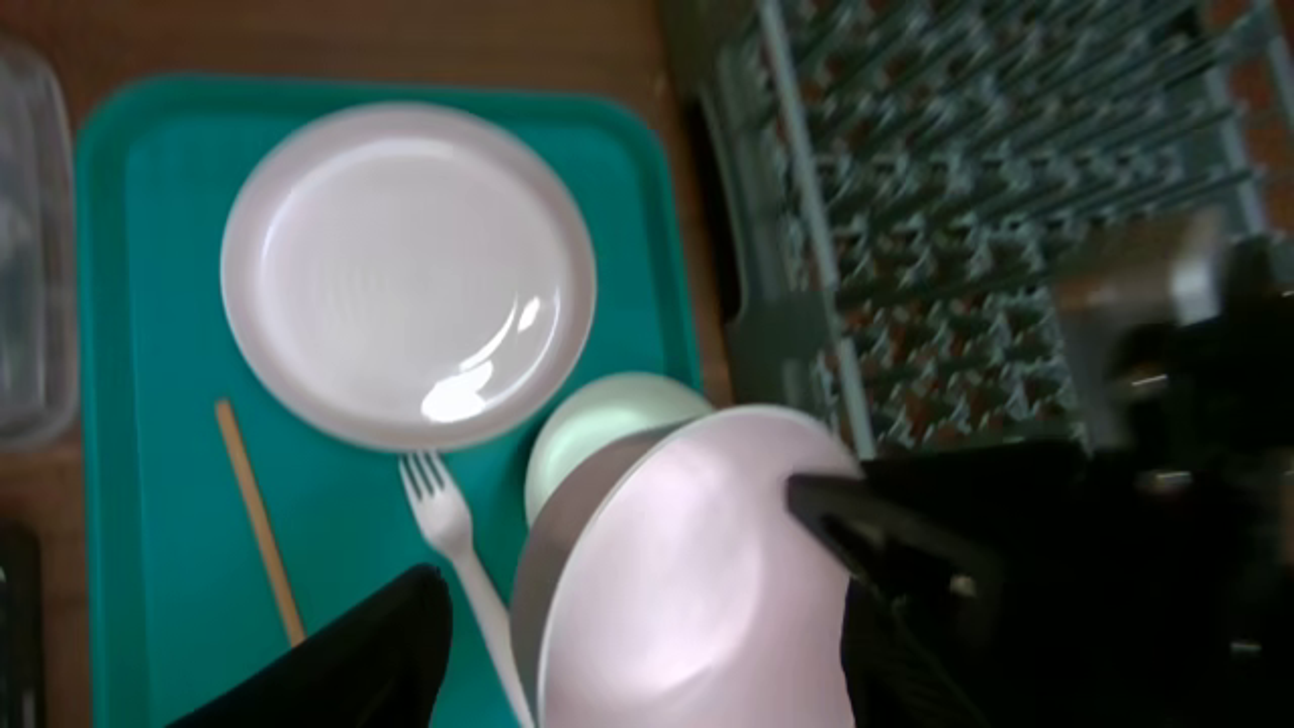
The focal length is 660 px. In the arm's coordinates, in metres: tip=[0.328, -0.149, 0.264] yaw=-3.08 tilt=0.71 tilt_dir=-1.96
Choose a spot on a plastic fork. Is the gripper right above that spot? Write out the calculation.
Plastic fork: at (455, 534)
Where the gripper would land: (464, 507)
Gap right in the image ≈ -0.004 m
Gap up in the image ≈ -0.014 m
Image right, in the arm's axes = (cos(yaw), sin(yaw)) = (cos(-3.08), sin(-3.08)) = (-0.998, -0.062)
Image up, in the arm's axes = (-sin(yaw), cos(yaw)) = (0.062, -0.998)
Move = gap right × image right + gap up × image up = -0.004 × (-0.998, -0.062) + (-0.014) × (0.062, -0.998) = (0.003, 0.014) m
Goal = tip + move = (0.328, -0.149) + (0.003, 0.014) = (0.331, -0.135) m
Distance to move = √(0.003² + 0.014²) = 0.014 m
Lined up (within 0.02 m)? 0.014 < 0.02, so yes
